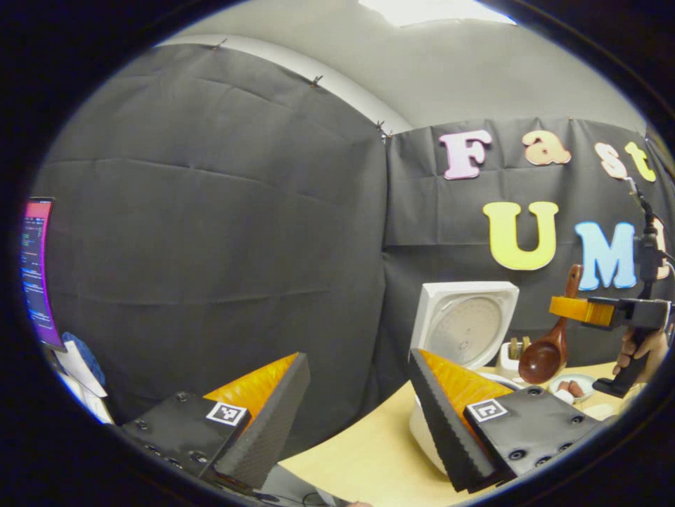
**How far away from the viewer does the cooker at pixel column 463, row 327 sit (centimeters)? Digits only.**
41.8

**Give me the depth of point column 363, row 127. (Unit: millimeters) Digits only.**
1134

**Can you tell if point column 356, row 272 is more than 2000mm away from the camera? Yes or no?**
no

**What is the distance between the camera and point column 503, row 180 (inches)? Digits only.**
30.6

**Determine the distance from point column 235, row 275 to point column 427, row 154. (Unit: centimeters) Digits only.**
117.7

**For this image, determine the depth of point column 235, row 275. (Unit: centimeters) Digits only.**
63.1

